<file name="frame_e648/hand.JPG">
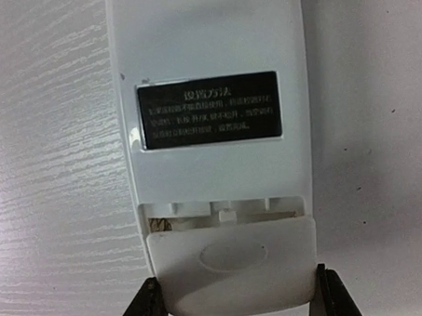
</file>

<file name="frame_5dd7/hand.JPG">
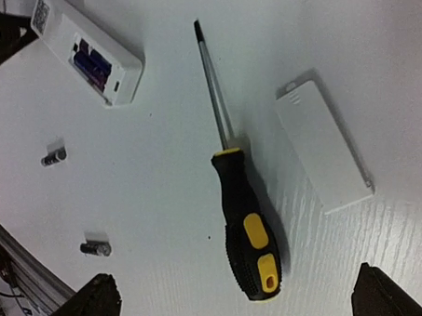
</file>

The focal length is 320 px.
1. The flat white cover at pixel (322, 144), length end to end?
0.06 m
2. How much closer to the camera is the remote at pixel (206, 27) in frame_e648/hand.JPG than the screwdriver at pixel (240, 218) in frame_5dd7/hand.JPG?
0.08 m
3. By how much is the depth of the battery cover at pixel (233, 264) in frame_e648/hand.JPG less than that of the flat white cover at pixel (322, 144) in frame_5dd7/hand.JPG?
0.06 m
